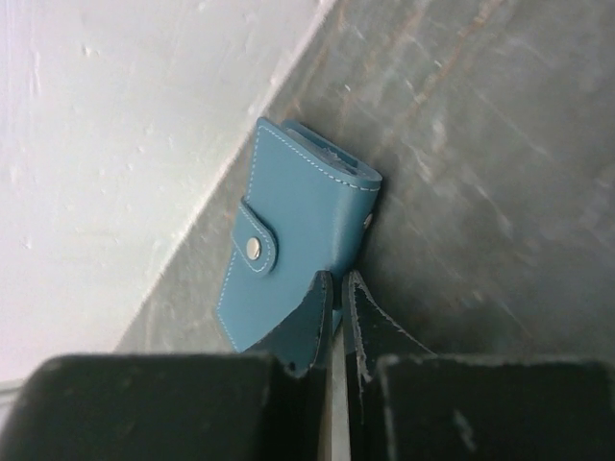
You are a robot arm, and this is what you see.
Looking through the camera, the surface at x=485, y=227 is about 11 centimetres away.
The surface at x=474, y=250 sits 11 centimetres from the camera.
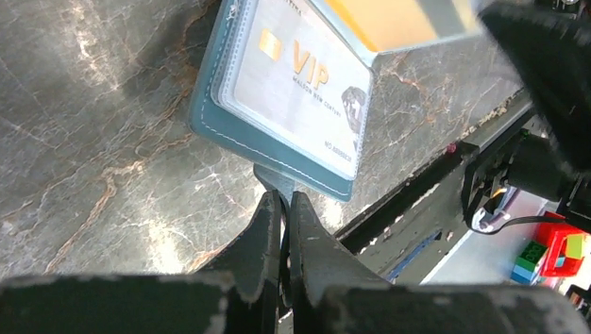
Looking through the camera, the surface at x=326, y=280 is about 8 centimetres away.
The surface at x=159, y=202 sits 17 centimetres from the camera.
